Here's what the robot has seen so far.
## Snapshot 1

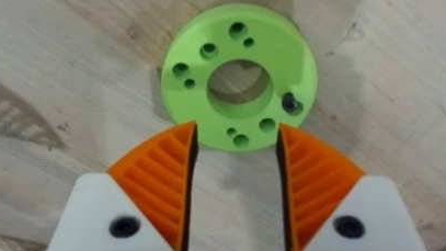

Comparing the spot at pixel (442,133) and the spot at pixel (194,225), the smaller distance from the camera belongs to the spot at pixel (442,133).
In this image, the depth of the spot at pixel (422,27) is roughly 0.225 m.
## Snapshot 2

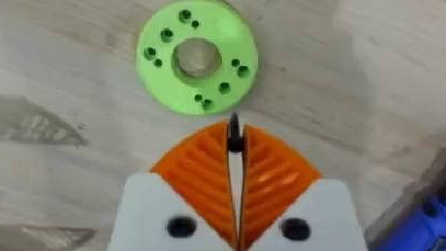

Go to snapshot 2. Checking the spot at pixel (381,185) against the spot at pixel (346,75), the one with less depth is the spot at pixel (346,75).
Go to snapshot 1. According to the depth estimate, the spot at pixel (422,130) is 0.262 m from the camera.
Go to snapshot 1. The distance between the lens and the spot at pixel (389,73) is 0.240 m.
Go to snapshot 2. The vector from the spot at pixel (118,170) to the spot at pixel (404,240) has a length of 0.261 m.
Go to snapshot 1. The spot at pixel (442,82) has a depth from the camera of 0.244 m.
